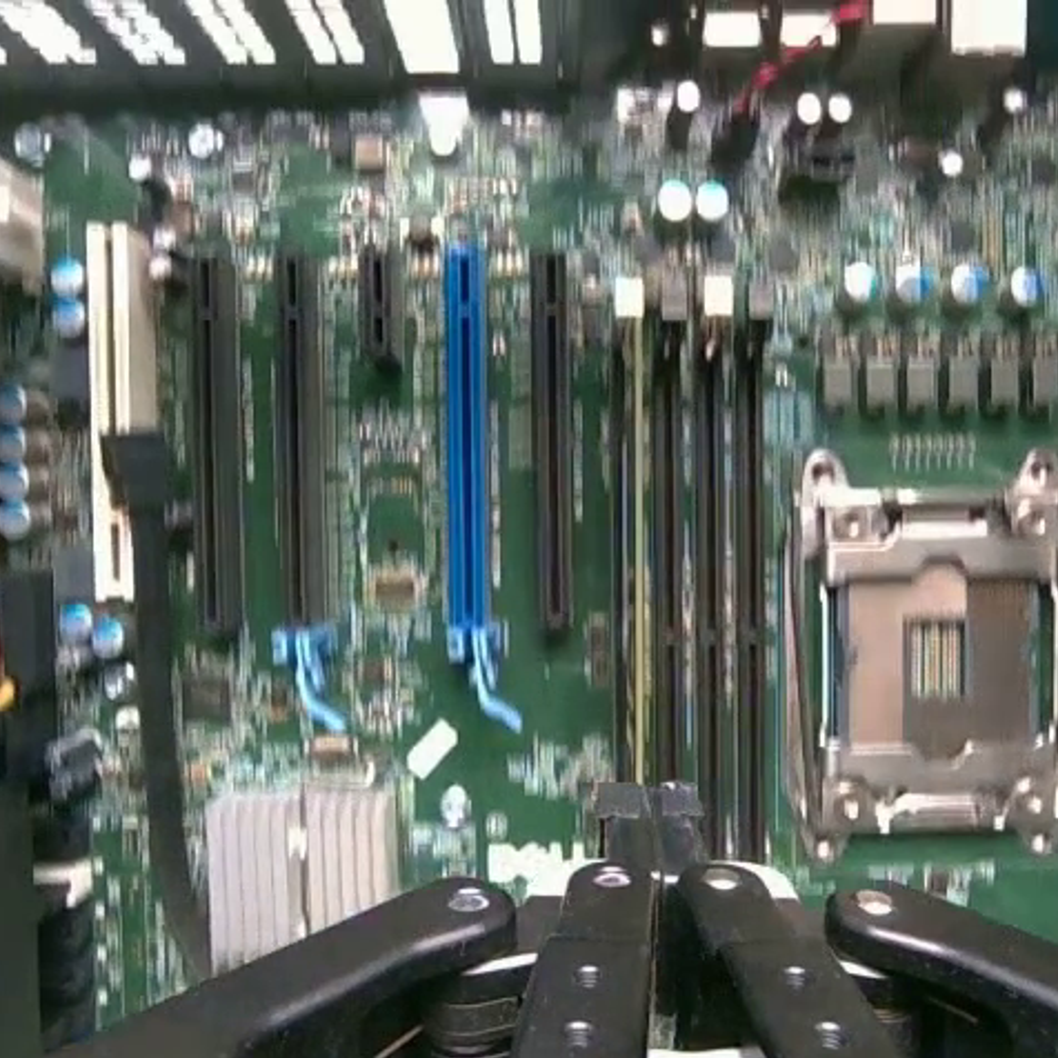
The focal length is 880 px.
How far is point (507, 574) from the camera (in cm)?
21.7
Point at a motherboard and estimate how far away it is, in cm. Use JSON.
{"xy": [627, 438], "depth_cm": 21.5}
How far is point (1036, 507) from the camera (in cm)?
21.5
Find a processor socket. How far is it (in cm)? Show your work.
Pixel: (950, 723)
Opposite edges: (931, 490), (938, 830)
Apparent size = √((938 - 931)² + (830 - 490)²) = 340 px
True size ≈ 8.5 cm
Depth = focal length · true size / apparent size = 880 · 8.5 / 340 = 22.0 cm
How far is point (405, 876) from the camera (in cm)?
21.8
